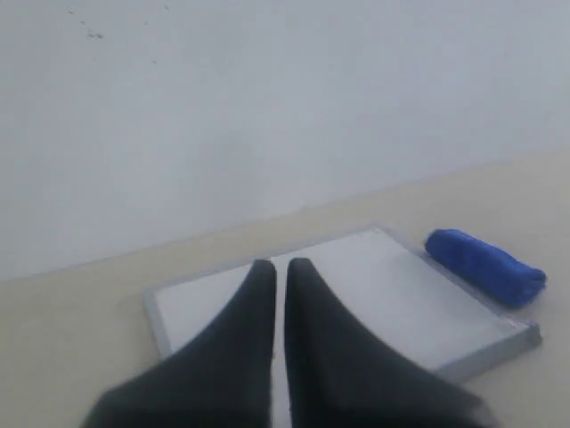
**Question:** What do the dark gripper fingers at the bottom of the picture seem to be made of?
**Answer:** They look like they are made of black plastic or rubber.

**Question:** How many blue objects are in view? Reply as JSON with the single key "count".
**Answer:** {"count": 1}

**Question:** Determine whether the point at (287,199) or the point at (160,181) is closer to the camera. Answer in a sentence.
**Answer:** That's the point at (160,181).

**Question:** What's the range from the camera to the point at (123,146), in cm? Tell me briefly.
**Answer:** Roughly 63.2 centimetres from the viewpoint.

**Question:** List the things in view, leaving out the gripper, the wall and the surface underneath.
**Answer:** white board, blue oblong object

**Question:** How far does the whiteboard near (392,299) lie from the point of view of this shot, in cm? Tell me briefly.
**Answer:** 57.5 centimetres, roughly.

